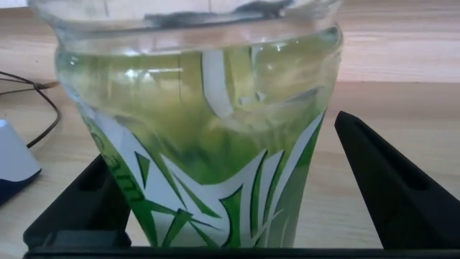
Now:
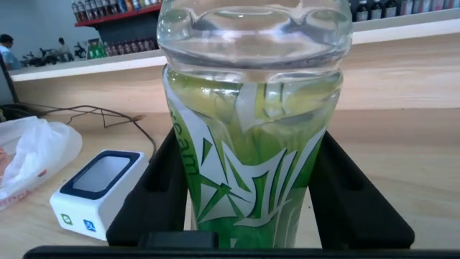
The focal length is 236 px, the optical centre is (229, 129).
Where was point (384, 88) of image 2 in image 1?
[345, 56]
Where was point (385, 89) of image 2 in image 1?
[347, 58]
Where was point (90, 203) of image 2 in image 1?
out of view
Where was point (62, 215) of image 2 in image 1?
out of view
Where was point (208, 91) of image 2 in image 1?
moved
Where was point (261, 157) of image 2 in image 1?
moved
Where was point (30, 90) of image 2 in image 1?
out of view
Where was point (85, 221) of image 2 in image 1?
out of view
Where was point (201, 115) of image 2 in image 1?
moved
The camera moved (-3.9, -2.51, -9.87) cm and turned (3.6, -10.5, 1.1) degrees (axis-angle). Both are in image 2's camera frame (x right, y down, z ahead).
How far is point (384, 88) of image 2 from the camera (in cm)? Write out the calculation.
In image 1: (345, 56)
Lens distortion: small
With the camera's turn undone = (345, 56) rotated by (-3.6, 10.5, -1.1) degrees = (400, 62)
Disparity in y = 62 - 88 = -26 px
Pixels from centre = 62 - 129 = -67 px
Depth = (focal length * move down - pixels from centre * move ahead) / disparity = (236 * (-2.51) - (-67) * (-9.87)) / (-26) = (-592.36 - 661.29) / (-26) = -1253.65 / (-26) = 48.2 cm
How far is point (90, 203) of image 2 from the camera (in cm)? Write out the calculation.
In image 1: out of view, so can't triangulate
Depth ~ 28.9 cm
